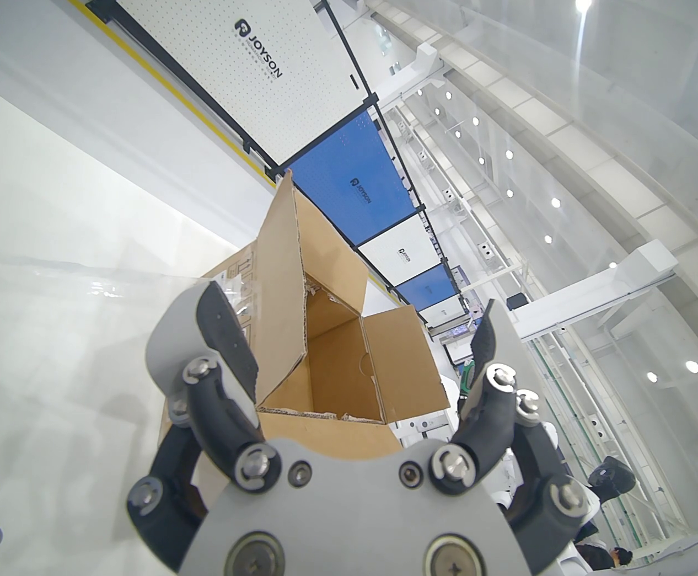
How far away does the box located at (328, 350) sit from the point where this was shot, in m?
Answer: About 0.59 m.
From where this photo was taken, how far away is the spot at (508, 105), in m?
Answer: About 5.49 m.
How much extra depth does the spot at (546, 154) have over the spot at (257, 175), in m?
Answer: About 3.10 m.
